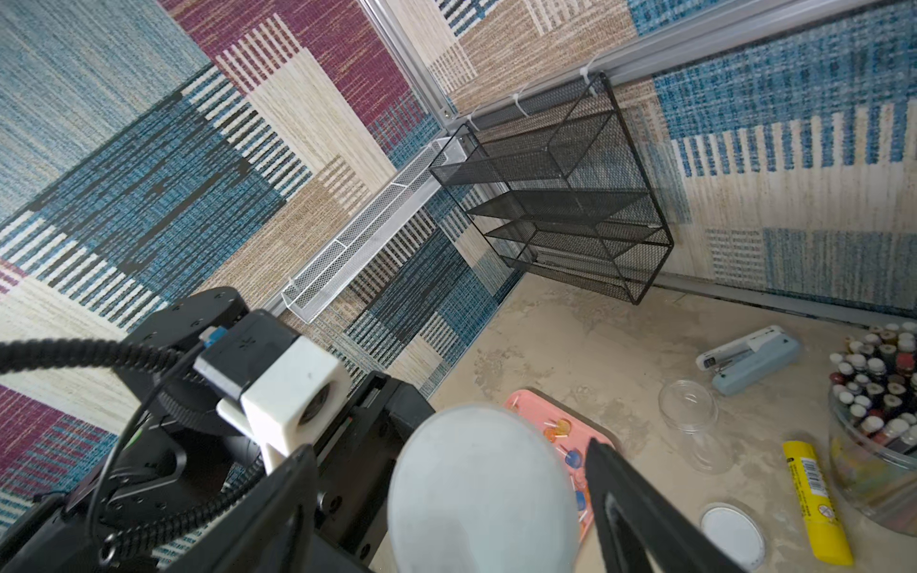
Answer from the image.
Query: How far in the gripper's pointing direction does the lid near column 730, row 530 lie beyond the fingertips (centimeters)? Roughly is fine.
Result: 14 cm
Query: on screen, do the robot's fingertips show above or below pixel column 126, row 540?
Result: above
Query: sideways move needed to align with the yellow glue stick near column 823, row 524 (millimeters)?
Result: 350 mm right
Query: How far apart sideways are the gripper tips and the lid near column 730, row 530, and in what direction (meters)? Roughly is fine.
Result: 0.30 m right
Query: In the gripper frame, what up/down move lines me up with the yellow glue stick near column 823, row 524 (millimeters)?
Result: 239 mm down
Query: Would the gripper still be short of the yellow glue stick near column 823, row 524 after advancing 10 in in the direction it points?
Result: no
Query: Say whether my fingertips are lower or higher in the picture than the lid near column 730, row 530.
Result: higher
